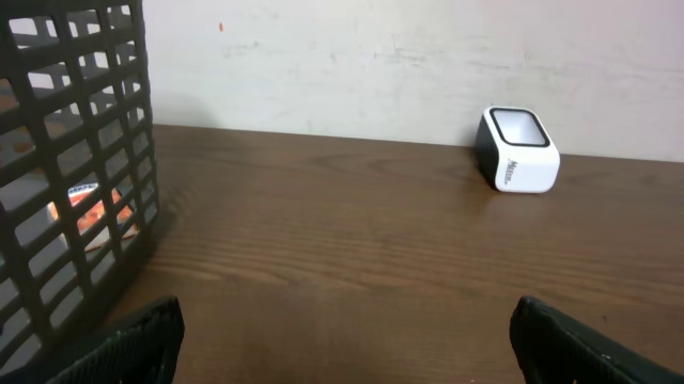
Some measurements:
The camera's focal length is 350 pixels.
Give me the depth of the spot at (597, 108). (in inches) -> 23.1 inches from the camera.
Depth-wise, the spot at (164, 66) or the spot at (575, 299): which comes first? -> Going with the spot at (575, 299).
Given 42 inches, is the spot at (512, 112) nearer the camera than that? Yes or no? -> Yes.
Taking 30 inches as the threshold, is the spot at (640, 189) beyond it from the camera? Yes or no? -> No.
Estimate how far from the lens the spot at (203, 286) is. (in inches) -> About 12.2 inches from the camera.
